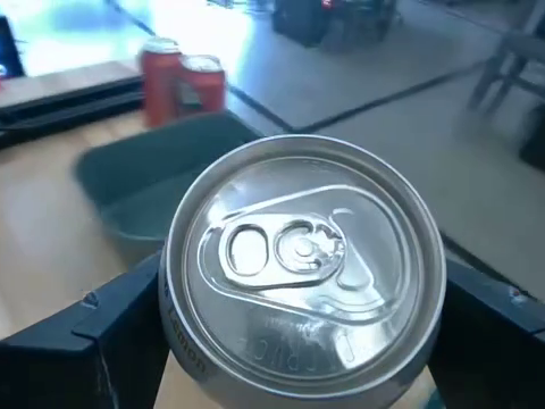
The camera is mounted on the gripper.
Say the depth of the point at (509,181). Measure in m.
2.18
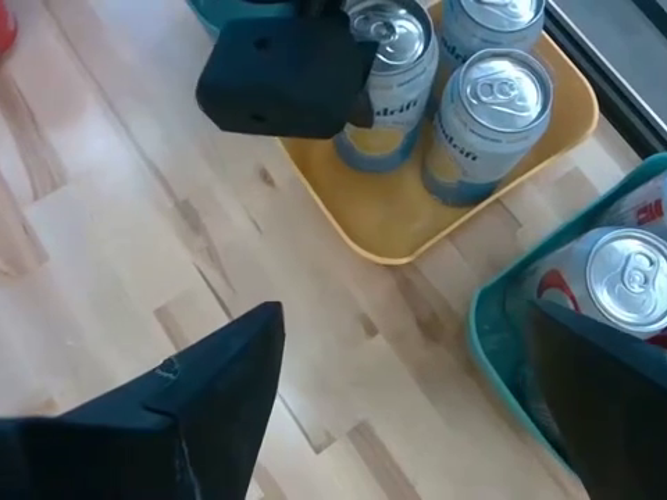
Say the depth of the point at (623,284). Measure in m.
0.22
